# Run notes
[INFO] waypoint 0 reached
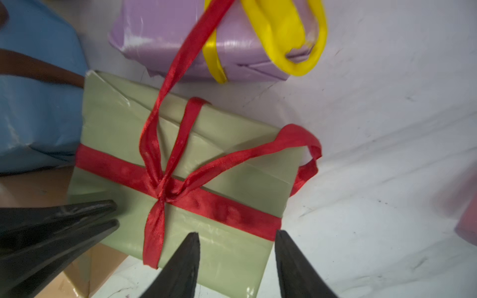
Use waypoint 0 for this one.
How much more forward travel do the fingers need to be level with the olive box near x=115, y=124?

2.3 inches forward.

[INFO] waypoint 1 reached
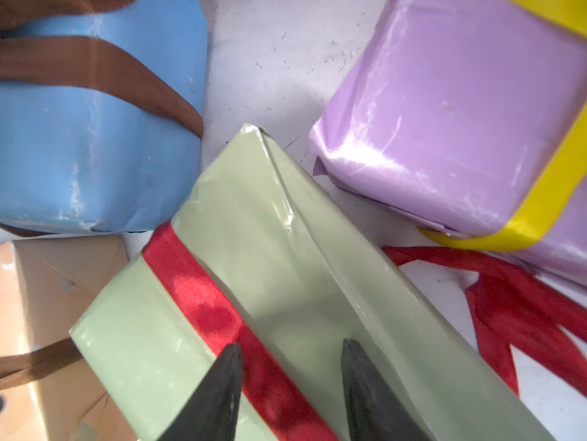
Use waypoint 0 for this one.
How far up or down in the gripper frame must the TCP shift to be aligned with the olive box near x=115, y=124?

That's 1.7 inches up, gripper frame.

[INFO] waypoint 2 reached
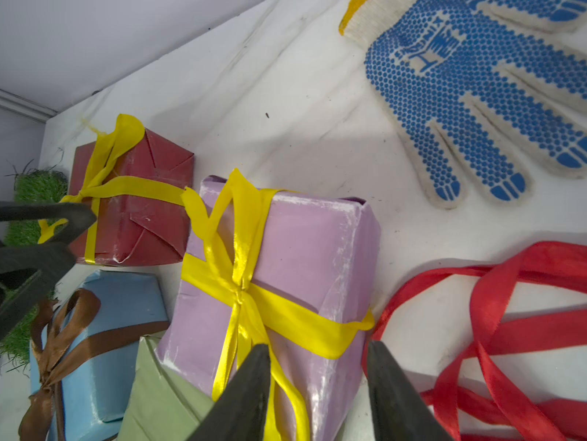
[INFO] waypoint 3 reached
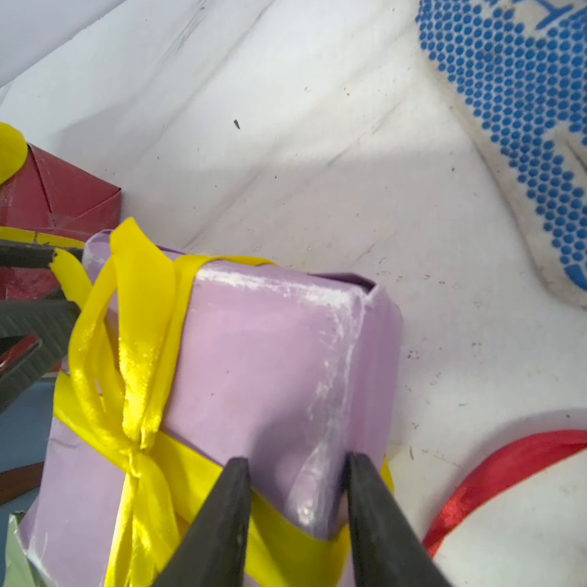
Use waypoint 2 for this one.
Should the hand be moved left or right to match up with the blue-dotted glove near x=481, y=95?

right

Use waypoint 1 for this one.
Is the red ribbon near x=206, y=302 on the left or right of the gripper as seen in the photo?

Left, I think.

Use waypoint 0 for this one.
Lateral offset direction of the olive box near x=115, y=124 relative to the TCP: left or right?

Confirmed: left.

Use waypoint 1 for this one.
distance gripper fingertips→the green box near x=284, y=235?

About 1.7 inches from the green box near x=284, y=235.

